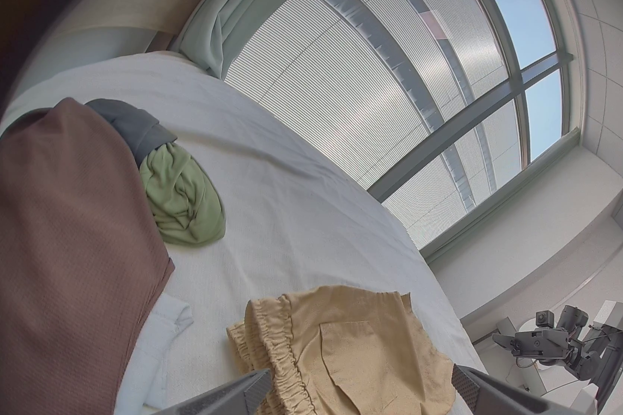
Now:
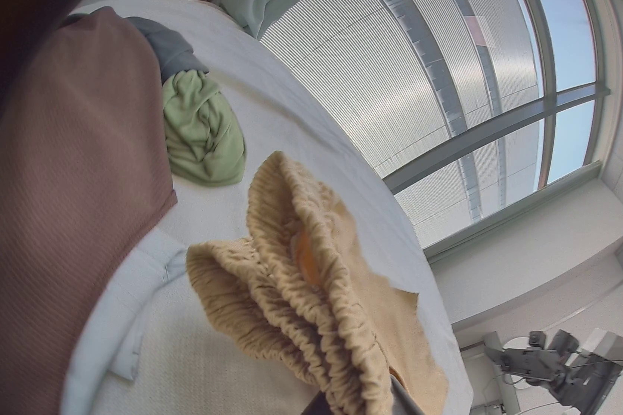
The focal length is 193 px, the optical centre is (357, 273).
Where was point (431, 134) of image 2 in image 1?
[411, 134]
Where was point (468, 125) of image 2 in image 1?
[444, 118]
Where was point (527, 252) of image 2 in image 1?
[526, 233]
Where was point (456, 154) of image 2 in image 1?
[437, 149]
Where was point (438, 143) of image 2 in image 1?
[419, 142]
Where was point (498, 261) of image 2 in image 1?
[498, 247]
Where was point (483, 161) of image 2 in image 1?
[465, 150]
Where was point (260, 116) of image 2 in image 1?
[234, 163]
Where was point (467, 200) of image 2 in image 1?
[458, 191]
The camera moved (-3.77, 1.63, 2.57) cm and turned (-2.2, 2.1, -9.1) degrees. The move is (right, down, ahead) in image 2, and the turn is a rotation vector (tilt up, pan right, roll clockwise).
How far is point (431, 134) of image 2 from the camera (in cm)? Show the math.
Match in image 1: (411, 134)
Lens distortion: too large to triangulate
Depth by eye: about 112.2 cm
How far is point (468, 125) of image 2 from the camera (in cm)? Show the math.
Match in image 1: (444, 118)
Lens distortion: too large to triangulate
Depth by eye: about 107.1 cm
